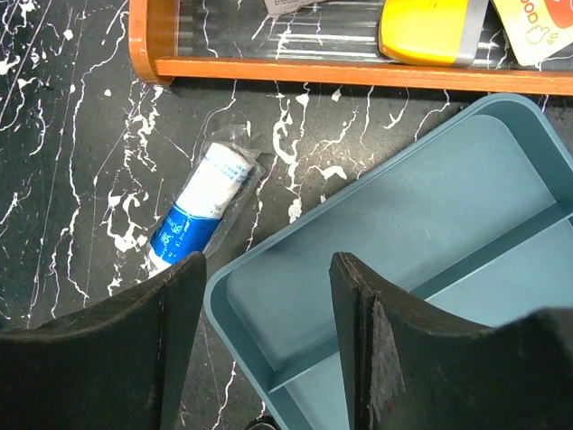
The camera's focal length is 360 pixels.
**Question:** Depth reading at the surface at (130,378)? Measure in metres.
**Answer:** 0.073 m

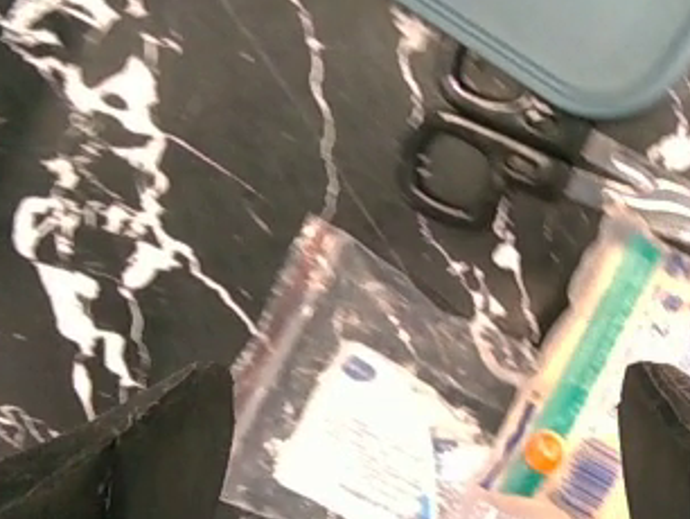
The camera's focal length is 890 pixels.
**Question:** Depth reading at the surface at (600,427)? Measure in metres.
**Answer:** 0.211 m

